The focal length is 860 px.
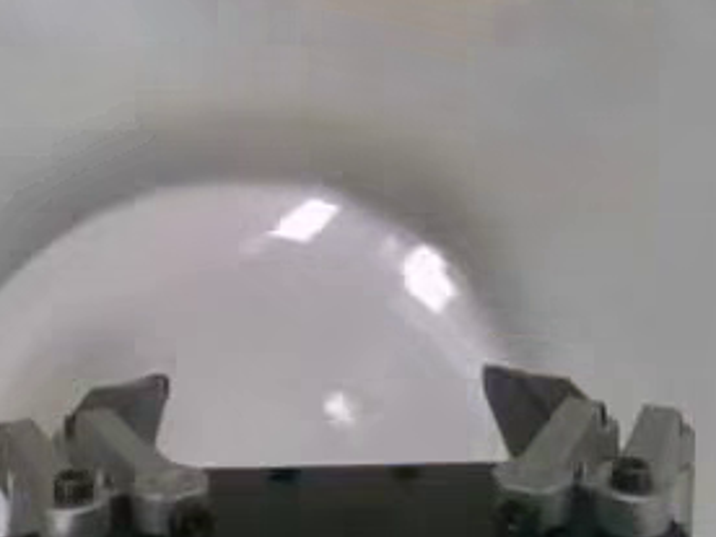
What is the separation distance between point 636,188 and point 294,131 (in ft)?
0.67

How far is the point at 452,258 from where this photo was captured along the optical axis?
48.1 centimetres

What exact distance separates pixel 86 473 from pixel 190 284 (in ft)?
0.95

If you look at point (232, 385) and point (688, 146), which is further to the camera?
point (688, 146)

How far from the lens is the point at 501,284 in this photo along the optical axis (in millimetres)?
487

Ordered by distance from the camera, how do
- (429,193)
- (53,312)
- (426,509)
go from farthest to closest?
(429,193) > (53,312) > (426,509)

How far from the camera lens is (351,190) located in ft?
1.54

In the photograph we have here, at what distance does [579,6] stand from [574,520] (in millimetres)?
399

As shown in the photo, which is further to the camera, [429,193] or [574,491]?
[429,193]

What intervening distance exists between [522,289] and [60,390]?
25.5 centimetres

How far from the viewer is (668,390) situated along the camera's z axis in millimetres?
509

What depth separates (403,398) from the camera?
0.47 meters

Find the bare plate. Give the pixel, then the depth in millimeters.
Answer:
[250, 312], 451 millimeters

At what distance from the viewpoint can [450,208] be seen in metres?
0.48

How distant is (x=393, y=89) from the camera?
472mm

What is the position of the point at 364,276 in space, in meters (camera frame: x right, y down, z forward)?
(0.003, 0.003, 0.454)

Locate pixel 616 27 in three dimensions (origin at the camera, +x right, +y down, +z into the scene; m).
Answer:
(0.151, -0.141, 0.500)

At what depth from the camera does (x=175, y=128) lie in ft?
1.47
